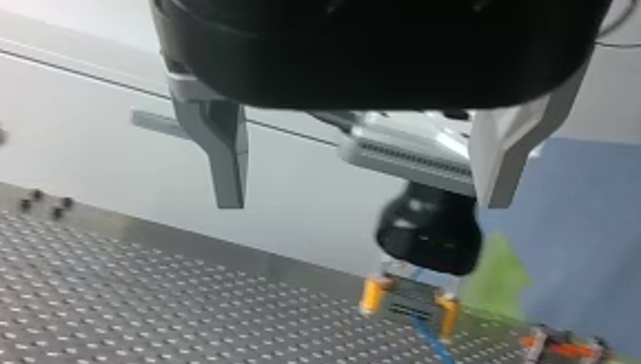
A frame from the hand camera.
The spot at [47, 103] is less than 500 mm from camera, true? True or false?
false
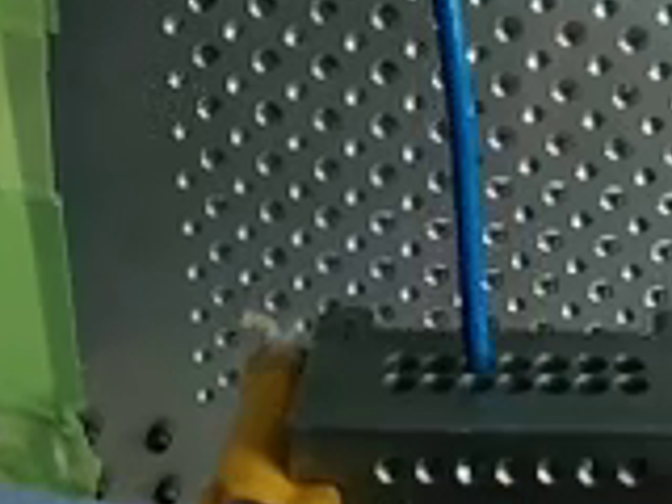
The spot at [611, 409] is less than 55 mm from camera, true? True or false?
false
